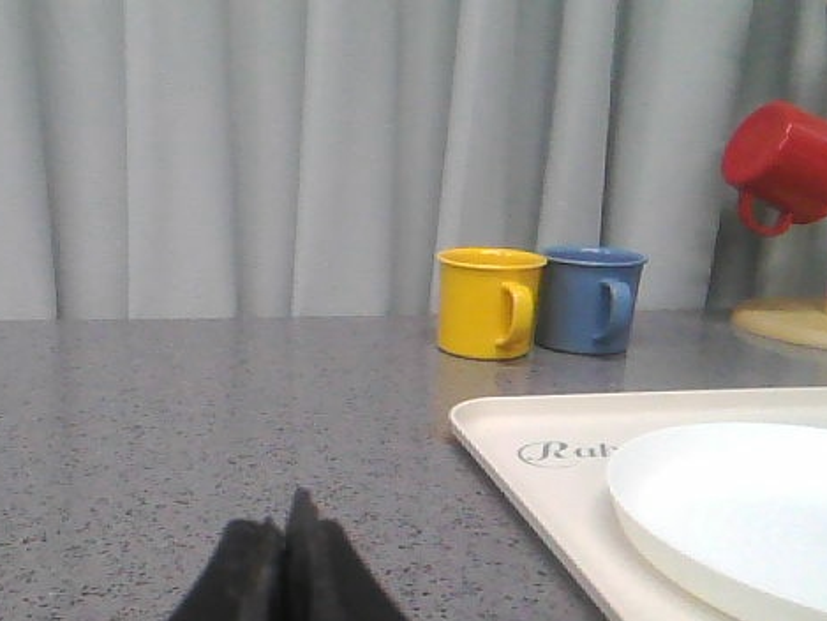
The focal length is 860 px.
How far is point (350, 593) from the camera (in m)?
0.095
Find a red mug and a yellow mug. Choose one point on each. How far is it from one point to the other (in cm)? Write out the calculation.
Red mug: at (785, 157), depth ≈ 62.3 cm
Yellow mug: at (487, 283), depth ≈ 58.9 cm
Difference in the image plane ≈ 23.9 cm
Depth difference = 62.3 - 58.9 = 3.4 cm
Total distance = √(difference in the image plane² + depth difference²) = √(23.9² + 3.4²) = 24.1 cm
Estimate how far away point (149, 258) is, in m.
0.696
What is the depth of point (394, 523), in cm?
36.8
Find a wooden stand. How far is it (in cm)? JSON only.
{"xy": [797, 321], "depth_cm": 67.9}
